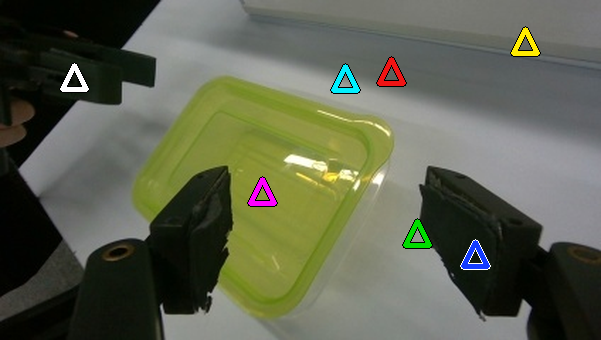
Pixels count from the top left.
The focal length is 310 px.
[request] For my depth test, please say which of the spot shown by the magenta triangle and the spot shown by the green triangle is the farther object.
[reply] spot shown by the magenta triangle
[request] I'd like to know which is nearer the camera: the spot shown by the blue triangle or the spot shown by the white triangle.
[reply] spot shown by the blue triangle
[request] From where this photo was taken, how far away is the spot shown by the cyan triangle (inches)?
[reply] 9.5
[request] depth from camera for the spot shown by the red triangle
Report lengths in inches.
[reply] 8.9
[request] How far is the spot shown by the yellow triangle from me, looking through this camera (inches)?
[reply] 7.2
